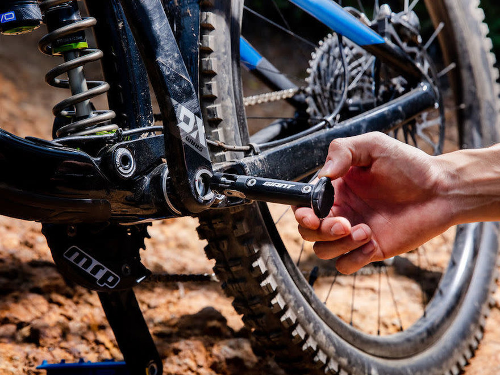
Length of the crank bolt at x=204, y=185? Around 2.6 cm.
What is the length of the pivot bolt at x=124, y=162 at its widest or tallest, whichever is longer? Around 2.5 cm.
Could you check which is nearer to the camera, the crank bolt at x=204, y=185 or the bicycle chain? The crank bolt.
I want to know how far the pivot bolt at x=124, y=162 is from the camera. Around 63.3 cm.
